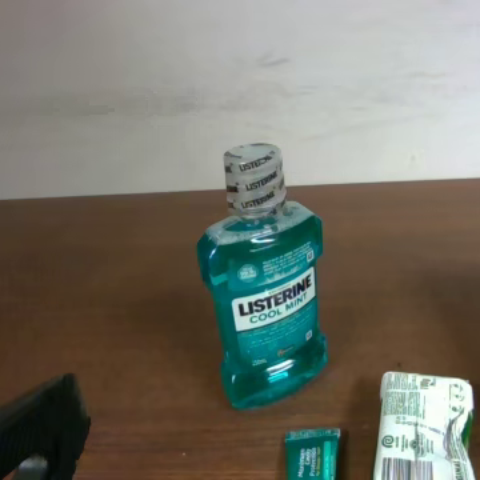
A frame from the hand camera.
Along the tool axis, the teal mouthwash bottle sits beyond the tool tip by fourteen centimetres.
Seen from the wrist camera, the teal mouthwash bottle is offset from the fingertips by two centimetres left.
